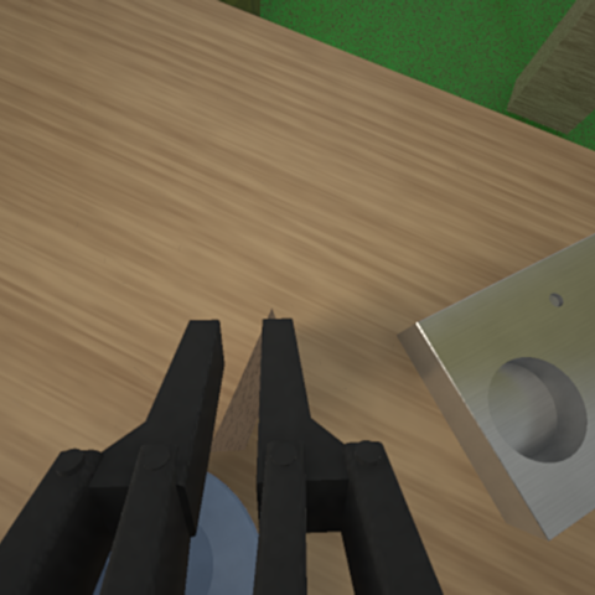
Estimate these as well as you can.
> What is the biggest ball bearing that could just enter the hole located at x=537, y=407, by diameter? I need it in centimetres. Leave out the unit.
5.4
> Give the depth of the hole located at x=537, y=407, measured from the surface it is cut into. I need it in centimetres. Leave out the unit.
2.0
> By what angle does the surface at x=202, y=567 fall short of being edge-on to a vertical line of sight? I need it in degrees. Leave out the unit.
90
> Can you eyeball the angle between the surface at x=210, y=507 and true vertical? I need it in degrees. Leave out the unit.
57
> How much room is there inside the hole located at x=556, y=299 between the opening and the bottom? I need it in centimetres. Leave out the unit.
0.3
